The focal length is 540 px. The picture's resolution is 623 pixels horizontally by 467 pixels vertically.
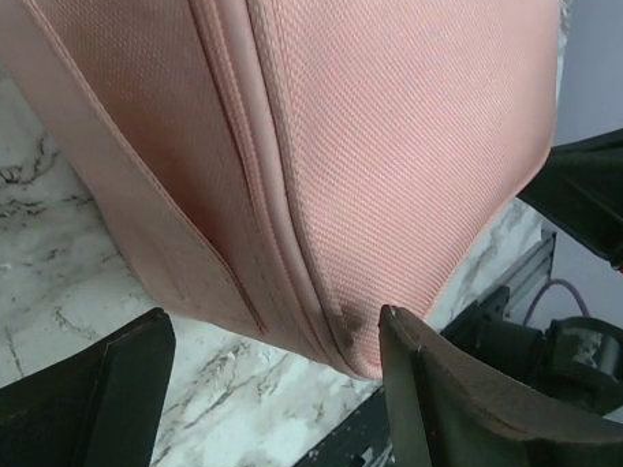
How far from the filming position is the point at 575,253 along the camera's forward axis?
30.87 inches

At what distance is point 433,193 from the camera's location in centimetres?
16.7

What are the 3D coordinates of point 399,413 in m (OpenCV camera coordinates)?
(0.020, 0.041, 0.120)

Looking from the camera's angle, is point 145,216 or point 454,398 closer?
point 454,398

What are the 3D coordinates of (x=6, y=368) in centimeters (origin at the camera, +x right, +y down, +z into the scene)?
(-9.9, 4.4, 16.9)

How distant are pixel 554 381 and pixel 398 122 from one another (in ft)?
1.399

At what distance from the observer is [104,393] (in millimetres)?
93

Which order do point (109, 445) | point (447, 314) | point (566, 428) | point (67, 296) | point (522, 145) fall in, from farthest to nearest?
point (447, 314) → point (522, 145) → point (67, 296) → point (109, 445) → point (566, 428)

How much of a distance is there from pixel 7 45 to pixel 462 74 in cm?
12.8

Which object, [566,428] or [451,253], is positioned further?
[451,253]

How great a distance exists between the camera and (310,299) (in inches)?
5.24

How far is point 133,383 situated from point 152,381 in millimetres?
15

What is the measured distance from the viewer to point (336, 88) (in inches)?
4.75

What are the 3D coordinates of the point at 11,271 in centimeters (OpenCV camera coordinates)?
(-9.5, 1.2, 16.6)

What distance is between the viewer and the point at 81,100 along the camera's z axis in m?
0.124

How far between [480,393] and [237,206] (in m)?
0.066

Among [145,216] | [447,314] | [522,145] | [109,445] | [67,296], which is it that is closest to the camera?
[109,445]

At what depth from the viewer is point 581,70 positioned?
2.312 ft

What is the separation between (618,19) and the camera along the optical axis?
67.0 cm

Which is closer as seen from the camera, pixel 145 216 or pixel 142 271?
pixel 145 216

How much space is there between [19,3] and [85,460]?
93 mm

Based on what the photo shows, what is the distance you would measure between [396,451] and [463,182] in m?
0.096

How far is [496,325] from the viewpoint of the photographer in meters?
0.558
